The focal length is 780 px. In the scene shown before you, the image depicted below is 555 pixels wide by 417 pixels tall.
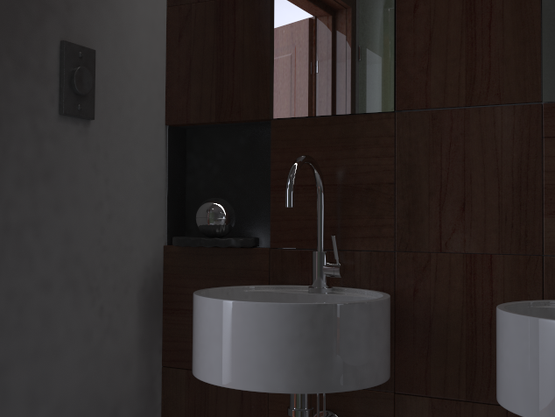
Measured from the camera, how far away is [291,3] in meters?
1.89

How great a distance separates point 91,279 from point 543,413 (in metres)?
1.01

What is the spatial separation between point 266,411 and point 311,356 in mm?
514

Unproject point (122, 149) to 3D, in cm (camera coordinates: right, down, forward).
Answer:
(-38, -14, 188)

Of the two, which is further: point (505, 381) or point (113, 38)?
point (113, 38)

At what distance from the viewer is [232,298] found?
5.88ft

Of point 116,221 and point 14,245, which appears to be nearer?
point 14,245

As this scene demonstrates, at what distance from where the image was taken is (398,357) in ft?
5.78

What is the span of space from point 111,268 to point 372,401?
2.24ft

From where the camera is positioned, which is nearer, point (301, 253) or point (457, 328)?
point (457, 328)

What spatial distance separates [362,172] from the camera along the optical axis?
1806 mm

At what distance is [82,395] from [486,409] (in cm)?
89

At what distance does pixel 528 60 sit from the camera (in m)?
1.65

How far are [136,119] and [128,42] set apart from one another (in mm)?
191

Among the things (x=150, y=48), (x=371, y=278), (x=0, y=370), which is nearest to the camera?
(x=0, y=370)

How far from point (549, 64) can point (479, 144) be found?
0.22 m

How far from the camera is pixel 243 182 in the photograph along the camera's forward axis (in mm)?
2075

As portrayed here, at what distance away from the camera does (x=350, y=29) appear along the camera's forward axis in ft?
5.98

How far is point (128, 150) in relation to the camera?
190cm

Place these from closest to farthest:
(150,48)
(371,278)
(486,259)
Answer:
1. (486,259)
2. (371,278)
3. (150,48)

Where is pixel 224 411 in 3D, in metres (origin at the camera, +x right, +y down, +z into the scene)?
(-0.13, 0.51, 1.95)

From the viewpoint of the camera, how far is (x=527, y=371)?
1.29 metres

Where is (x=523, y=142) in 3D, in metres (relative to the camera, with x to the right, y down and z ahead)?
(0.52, -0.14, 1.65)
